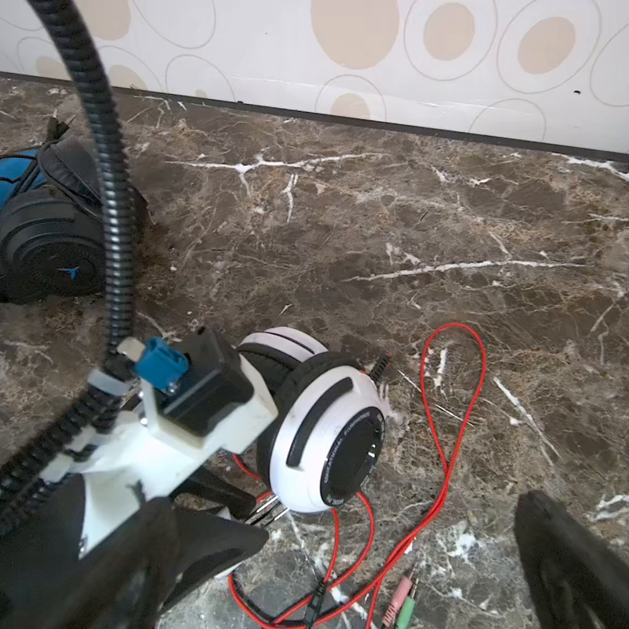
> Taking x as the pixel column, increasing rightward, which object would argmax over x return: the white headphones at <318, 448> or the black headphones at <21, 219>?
The white headphones
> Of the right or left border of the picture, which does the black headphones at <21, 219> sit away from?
Right
